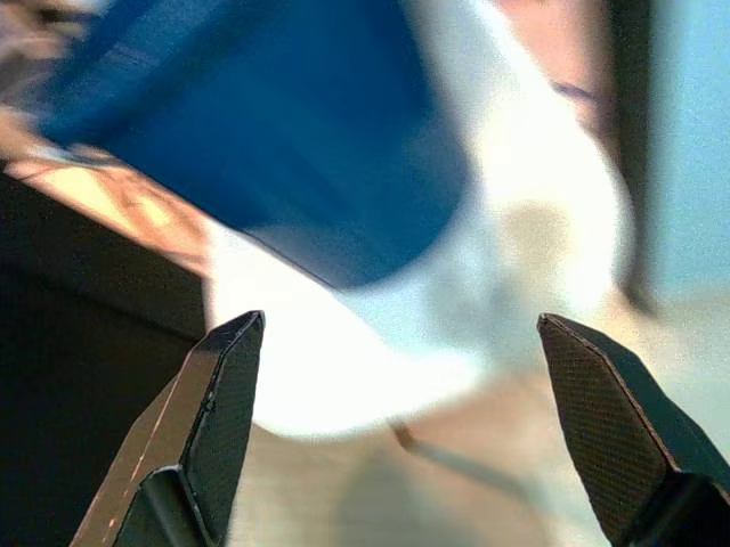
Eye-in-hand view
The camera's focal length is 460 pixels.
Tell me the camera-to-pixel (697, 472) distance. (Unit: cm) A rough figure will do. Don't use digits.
Six centimetres
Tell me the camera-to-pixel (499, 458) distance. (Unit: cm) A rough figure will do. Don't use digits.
Seventy-eight centimetres
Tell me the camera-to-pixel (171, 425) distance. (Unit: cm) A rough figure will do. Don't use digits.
Seven centimetres
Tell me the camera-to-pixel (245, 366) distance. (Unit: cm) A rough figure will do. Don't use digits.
Nine centimetres
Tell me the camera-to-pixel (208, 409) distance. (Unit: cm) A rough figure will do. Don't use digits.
Seven centimetres
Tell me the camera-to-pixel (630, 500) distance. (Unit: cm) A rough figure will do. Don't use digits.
Eight centimetres
